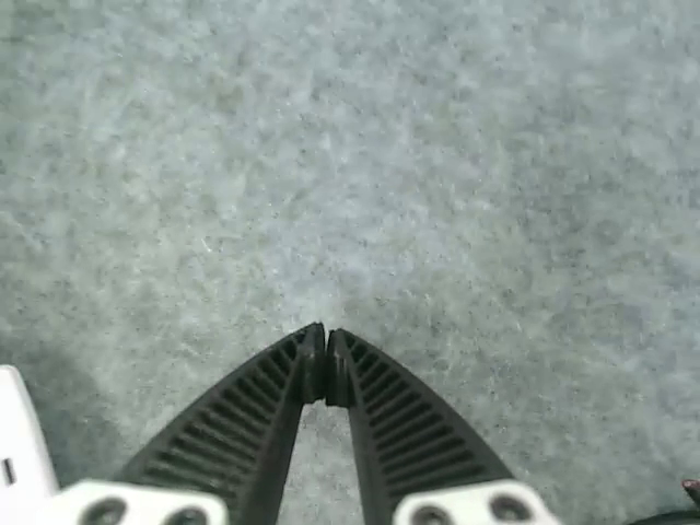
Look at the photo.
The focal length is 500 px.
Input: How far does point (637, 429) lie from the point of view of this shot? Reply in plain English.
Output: Estimated at 17.4 cm.
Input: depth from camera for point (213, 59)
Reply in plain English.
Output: Looks like 17.7 cm.
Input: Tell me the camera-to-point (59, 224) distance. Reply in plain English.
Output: Point (59, 224) sits about 16.1 cm away.
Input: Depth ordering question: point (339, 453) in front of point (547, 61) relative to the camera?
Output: yes
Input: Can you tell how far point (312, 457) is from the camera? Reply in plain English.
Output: Approximately 15.8 cm.
